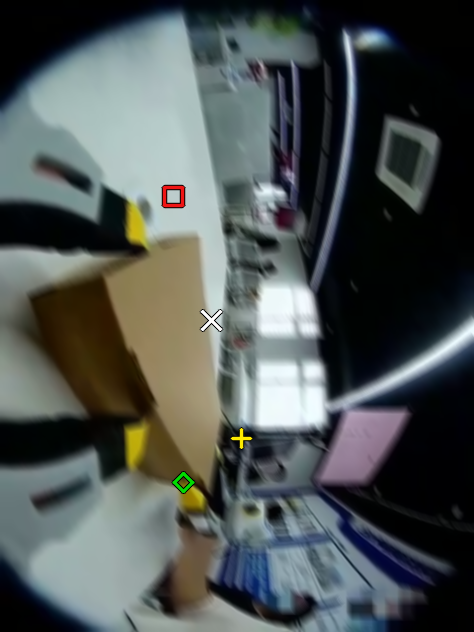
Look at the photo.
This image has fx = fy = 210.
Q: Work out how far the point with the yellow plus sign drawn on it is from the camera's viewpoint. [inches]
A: ~32.6 inches
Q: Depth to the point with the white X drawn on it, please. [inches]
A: ~27.6 inches
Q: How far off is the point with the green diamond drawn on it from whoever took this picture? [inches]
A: ~7.7 inches
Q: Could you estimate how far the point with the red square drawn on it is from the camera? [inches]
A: ~13.2 inches
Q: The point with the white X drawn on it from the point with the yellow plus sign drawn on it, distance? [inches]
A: ~20.9 inches
